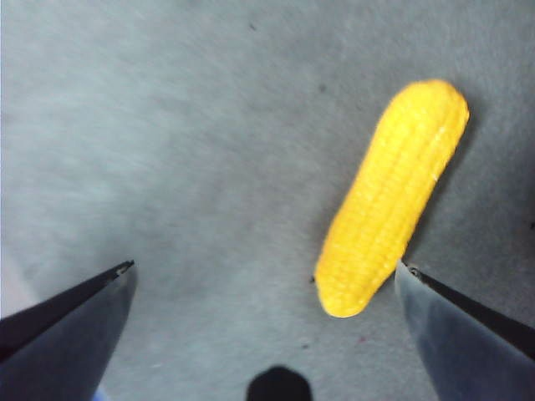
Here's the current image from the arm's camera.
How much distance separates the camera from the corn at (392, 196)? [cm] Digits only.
18.6
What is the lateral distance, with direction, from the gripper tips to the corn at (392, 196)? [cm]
5.9 right
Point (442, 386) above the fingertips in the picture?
no
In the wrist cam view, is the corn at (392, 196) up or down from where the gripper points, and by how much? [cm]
0.6 up
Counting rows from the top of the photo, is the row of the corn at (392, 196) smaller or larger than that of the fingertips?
smaller
